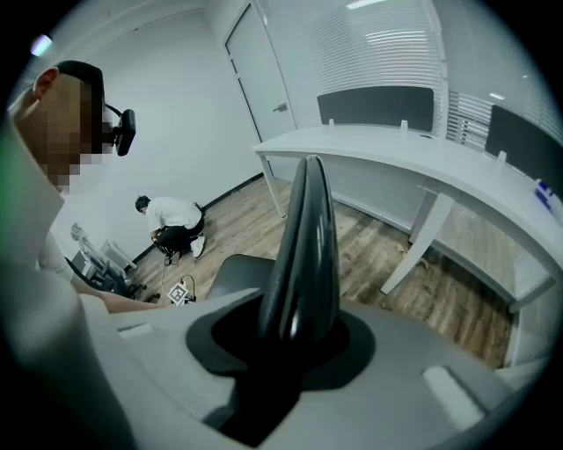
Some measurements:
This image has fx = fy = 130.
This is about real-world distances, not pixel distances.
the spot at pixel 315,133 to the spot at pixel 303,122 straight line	51.1 cm
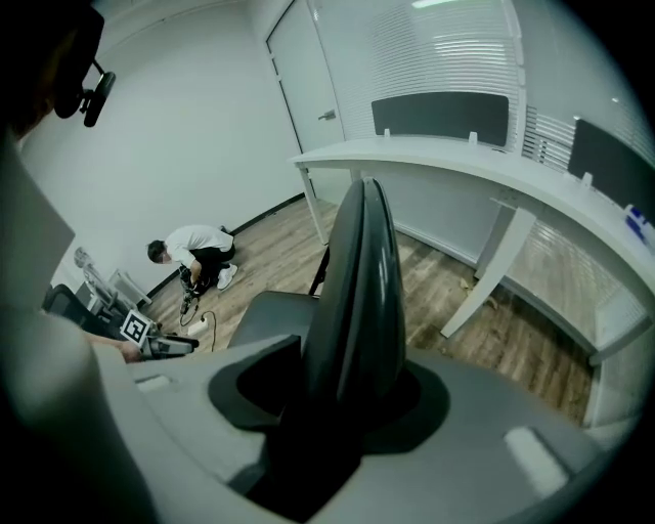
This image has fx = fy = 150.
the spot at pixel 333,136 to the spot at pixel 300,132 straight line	67.5 cm
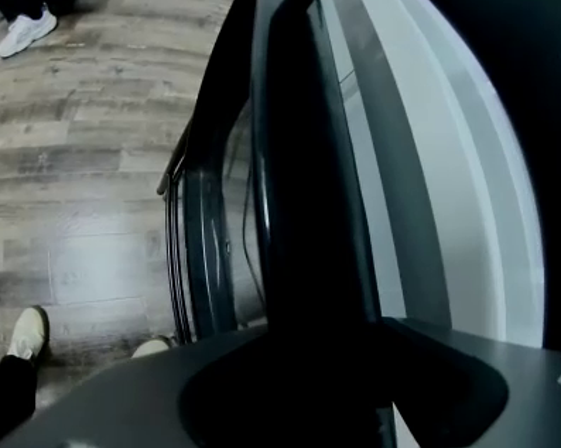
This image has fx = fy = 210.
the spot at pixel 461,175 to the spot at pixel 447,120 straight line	2.8 cm
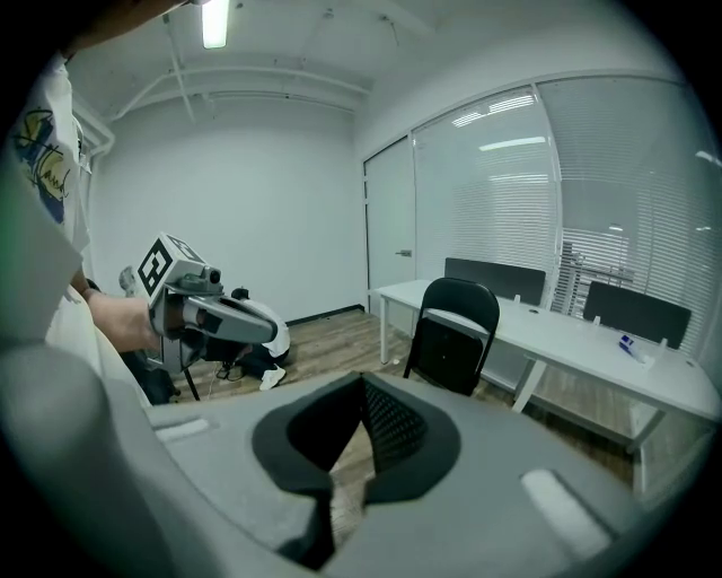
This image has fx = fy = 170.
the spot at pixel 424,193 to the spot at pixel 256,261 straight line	206.1 cm
